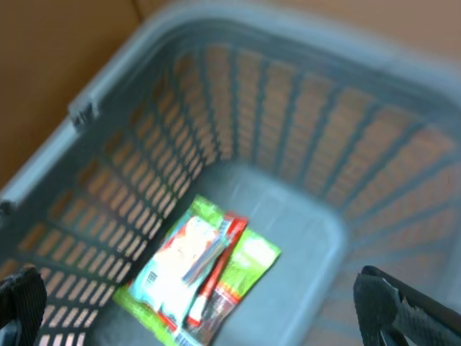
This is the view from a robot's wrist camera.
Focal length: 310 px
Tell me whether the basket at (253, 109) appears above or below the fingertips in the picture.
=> above
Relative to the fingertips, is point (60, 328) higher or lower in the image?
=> lower
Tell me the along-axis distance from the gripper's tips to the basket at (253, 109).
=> around 10.5 inches
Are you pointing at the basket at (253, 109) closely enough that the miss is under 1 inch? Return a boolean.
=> false
